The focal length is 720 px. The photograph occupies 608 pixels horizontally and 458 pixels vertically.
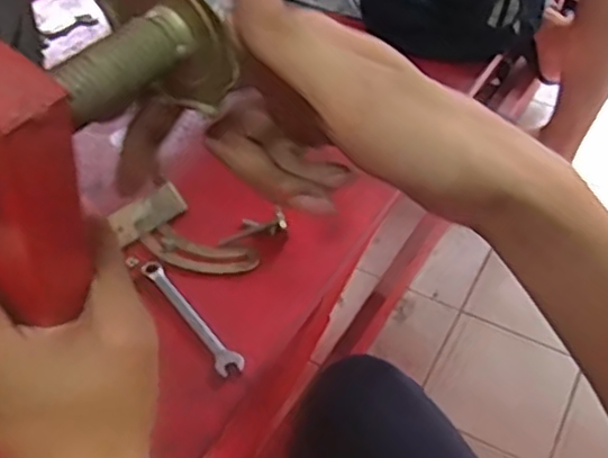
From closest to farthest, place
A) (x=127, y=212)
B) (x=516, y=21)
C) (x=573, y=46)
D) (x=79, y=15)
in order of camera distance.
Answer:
(x=127, y=212), (x=516, y=21), (x=79, y=15), (x=573, y=46)

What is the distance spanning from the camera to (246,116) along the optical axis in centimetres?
27.2

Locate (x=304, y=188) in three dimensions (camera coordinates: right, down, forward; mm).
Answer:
(0, -14, 254)

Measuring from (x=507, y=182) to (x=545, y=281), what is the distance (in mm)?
63

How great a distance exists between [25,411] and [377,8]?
2.470ft

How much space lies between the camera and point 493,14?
32.67 inches

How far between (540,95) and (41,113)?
1475mm

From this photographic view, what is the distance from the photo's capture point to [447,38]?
0.86 metres

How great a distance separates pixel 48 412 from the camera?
0.24 meters

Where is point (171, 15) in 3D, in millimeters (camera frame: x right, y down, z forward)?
(-41, -66, 221)

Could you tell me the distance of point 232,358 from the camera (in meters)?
0.55

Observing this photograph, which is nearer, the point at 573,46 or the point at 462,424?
the point at 462,424

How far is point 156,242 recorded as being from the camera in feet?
2.10

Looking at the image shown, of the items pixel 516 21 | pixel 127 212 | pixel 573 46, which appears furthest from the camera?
pixel 573 46

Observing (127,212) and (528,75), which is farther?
(528,75)

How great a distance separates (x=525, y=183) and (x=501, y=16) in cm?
64.8

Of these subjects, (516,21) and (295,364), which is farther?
(295,364)

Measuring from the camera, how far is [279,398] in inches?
44.16

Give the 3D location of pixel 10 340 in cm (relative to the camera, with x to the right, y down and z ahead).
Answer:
(-9.4, 3.6, 23.2)

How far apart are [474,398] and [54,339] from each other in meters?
0.91

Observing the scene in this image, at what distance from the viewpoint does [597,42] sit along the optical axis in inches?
45.81

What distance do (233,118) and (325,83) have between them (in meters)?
0.07

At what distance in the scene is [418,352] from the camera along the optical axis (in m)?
1.13
